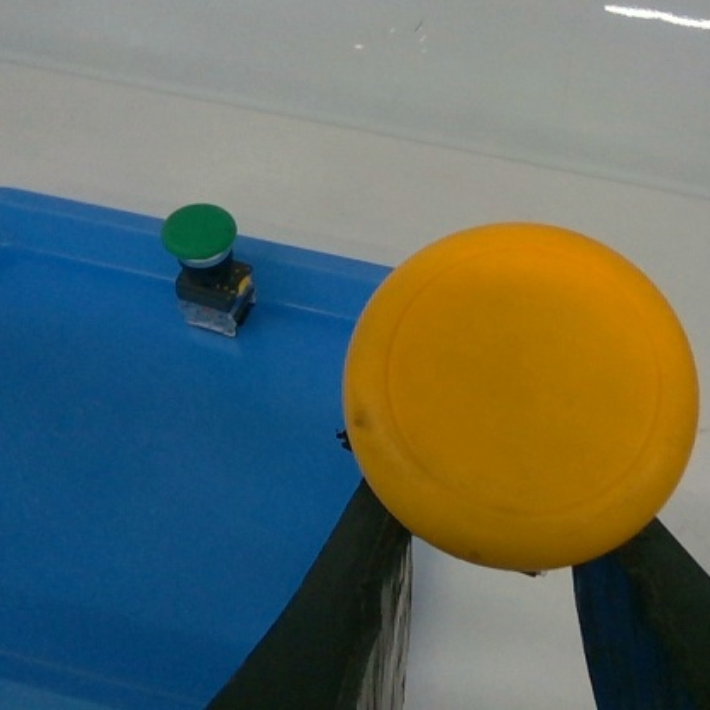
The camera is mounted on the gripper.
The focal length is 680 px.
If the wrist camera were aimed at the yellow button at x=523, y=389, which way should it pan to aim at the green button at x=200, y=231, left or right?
left

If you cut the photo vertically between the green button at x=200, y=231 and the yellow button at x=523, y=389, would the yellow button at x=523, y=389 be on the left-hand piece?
no

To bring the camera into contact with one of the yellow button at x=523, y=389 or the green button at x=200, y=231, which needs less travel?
the yellow button

